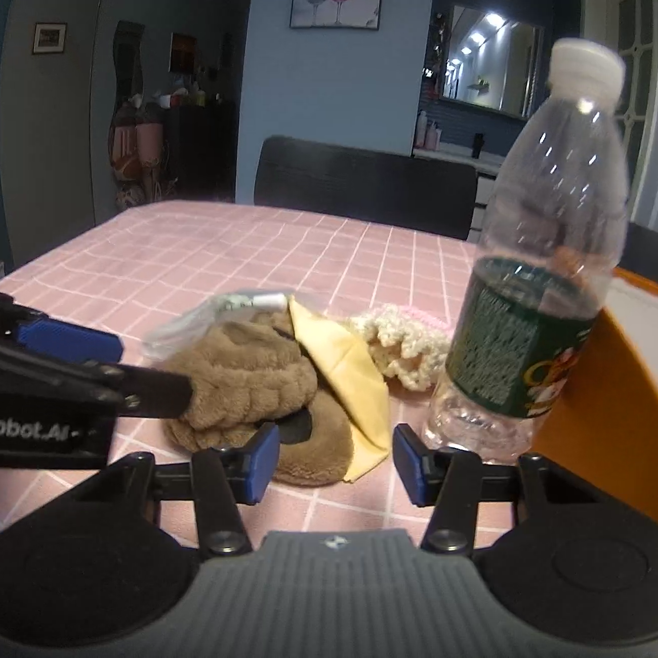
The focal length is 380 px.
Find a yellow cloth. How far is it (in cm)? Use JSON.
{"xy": [339, 355], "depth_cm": 22.6}
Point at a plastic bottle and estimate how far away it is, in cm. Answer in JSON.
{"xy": [552, 236], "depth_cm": 12.3}
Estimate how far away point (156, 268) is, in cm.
39.6
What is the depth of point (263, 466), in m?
0.11
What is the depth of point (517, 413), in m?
0.16
